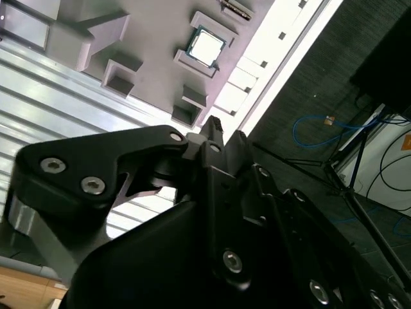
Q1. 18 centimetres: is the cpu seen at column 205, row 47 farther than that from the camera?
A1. yes

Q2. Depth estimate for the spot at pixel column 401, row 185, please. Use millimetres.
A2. 1379 millimetres

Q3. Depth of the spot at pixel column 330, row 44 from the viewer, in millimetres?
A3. 1114 millimetres

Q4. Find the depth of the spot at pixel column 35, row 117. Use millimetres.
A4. 379 millimetres

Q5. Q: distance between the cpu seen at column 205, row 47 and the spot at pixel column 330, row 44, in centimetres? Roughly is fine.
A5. 104 centimetres

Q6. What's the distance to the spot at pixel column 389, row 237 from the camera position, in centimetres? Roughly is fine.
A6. 181 centimetres

